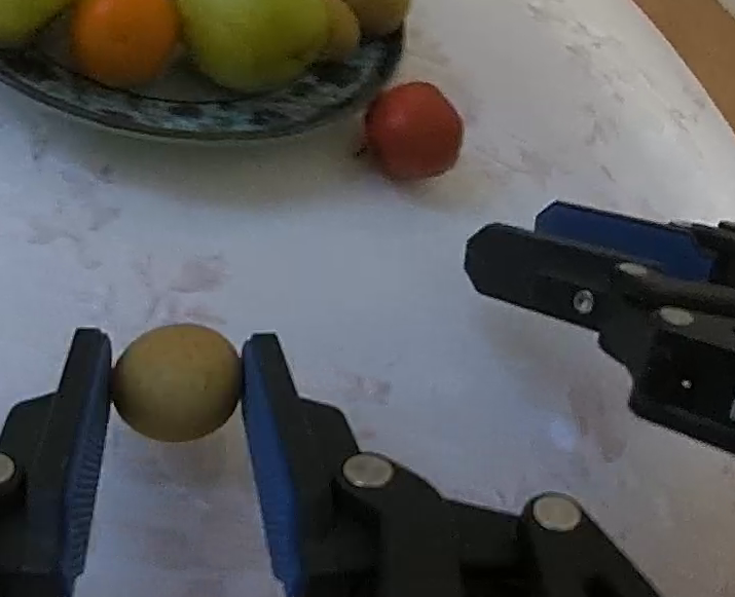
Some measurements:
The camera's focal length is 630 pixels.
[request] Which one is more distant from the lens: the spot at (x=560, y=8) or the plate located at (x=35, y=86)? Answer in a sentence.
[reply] Of the pair the spot at (x=560, y=8) and the plate located at (x=35, y=86), the one farther out is the spot at (x=560, y=8).
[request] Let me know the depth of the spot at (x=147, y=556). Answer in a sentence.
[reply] The camera sees the spot at (x=147, y=556) at a depth of 0.124 meters.
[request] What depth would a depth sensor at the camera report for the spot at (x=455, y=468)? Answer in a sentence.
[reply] The image puts the spot at (x=455, y=468) at a depth of 0.169 meters.
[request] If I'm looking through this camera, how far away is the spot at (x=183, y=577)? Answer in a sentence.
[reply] Seen from the camera, the spot at (x=183, y=577) lies at a depth of 0.125 meters.
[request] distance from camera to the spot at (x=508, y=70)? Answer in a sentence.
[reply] Looking through the camera, the spot at (x=508, y=70) is about 0.267 meters away.
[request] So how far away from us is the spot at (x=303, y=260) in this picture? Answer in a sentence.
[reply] In this image, the depth of the spot at (x=303, y=260) is roughly 0.175 meters.
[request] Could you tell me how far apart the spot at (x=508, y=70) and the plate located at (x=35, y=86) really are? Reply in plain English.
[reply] Straight-line distance, the spot at (x=508, y=70) to the plate located at (x=35, y=86): 0.203 meters.
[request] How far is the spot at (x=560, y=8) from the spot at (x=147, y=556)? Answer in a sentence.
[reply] As the crow flies, the spot at (x=560, y=8) to the spot at (x=147, y=556) is 0.332 meters.
